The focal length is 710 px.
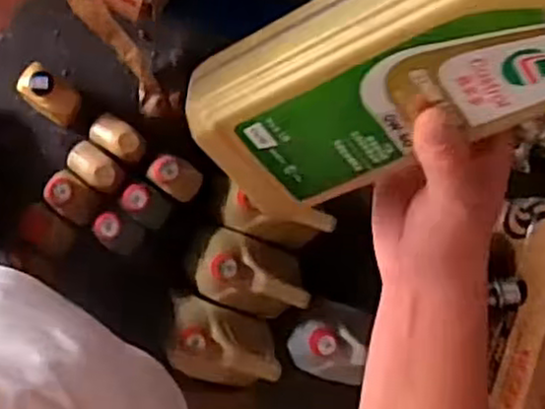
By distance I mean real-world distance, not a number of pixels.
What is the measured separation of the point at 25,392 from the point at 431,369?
0.220m

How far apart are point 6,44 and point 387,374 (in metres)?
1.150

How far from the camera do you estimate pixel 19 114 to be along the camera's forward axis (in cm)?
133.2

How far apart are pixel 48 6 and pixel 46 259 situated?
1.649 ft

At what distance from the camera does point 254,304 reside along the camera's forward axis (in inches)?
52.98

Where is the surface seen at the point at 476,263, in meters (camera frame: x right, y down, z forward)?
(0.108, 0.029, 0.408)

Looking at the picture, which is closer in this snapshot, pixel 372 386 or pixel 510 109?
pixel 510 109

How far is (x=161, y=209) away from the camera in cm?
125.3

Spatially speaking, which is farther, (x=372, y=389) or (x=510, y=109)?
(x=372, y=389)

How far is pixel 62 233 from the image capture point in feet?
3.943

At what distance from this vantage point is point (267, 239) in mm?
1283

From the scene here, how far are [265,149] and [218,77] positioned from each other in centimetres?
4.5

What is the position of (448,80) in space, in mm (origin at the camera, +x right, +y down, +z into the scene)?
(81, -59, 337)

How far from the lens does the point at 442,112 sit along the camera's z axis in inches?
13.71

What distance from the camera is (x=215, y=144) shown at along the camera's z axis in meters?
0.366

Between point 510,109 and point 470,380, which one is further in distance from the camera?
point 470,380

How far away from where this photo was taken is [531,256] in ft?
4.712

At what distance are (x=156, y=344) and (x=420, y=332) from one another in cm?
89.4

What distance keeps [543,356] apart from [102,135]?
2.833ft

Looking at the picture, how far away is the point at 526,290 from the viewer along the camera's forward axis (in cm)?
141.1

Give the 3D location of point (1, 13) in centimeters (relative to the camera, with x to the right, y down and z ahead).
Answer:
(-13.4, -9.4, 32.7)
